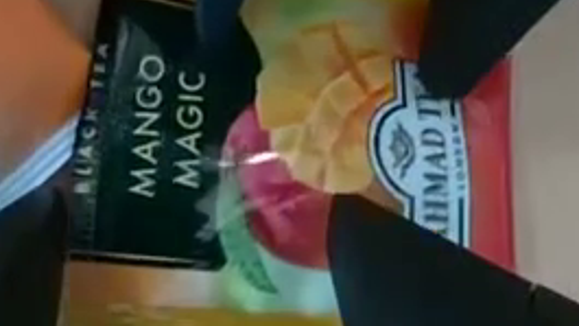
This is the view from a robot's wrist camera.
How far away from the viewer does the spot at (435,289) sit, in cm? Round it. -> about 8 cm
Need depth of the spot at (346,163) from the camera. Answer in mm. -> about 106 mm
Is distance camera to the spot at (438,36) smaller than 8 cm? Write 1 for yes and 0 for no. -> 0
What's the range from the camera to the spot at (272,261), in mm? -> about 102 mm
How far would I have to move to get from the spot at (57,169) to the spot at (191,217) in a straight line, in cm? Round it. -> about 2 cm
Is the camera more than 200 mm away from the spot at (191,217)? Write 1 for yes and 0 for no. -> 0
